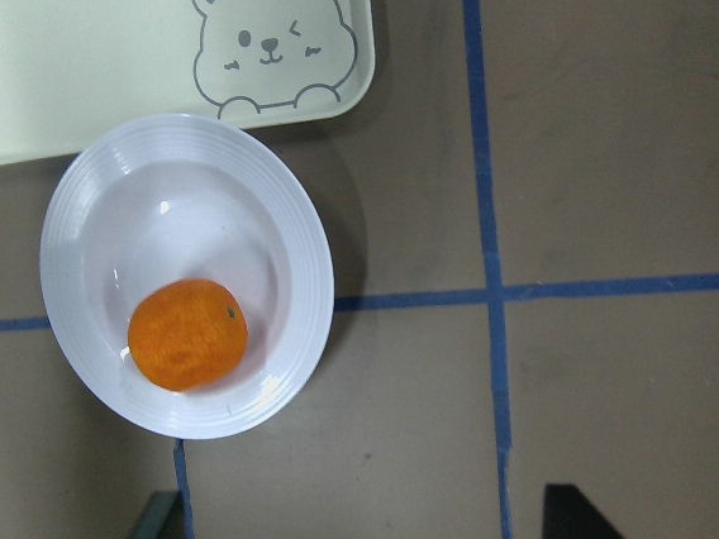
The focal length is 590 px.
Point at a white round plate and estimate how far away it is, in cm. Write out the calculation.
Pixel: (175, 198)
Opposite edges: (186, 115), (186, 437)
Size in pixels = 437 - 115 = 322 px
True size ≈ 22.2 cm
Depth = focal length · true size / size in pixels = 590 · 22.2 / 322 = 40.7 cm
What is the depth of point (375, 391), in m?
0.406
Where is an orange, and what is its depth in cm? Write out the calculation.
Pixel: (189, 332)
Opposite edges: (134, 361), (239, 308)
Size in pixels = √((239 - 134)² + (361 - 308)²) = 118 px
True size ≈ 7.4 cm
Depth = focal length · true size / size in pixels = 590 · 7.4 / 118 = 37.0 cm
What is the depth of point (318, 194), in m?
0.397
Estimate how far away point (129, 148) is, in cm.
39.5
